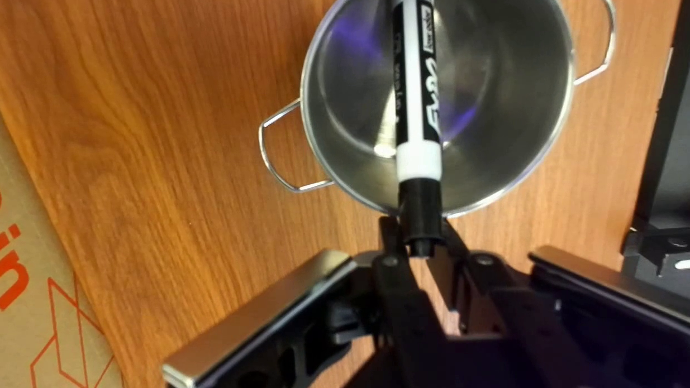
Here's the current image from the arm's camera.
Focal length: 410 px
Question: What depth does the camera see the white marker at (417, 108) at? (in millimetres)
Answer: 158 millimetres

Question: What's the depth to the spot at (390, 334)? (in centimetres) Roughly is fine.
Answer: 9 centimetres

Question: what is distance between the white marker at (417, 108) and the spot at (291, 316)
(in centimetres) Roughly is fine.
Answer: 9 centimetres

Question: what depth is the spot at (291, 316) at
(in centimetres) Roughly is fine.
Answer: 10 centimetres

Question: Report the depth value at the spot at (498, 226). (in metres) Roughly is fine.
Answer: 0.25 metres

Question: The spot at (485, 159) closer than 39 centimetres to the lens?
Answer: yes

